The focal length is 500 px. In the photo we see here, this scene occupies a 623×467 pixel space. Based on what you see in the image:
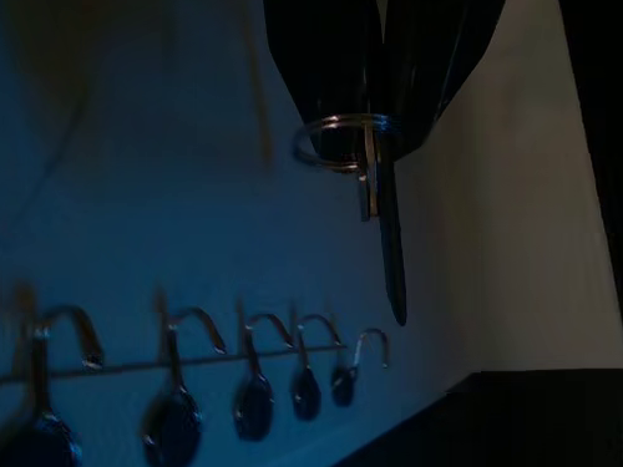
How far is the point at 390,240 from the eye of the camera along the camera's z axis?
97mm

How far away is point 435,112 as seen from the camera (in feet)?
0.274

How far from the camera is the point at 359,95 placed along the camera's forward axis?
0.082 m

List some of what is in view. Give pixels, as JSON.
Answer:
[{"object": "key ring", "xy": [344, 143]}]

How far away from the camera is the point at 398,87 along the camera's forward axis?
0.080 meters
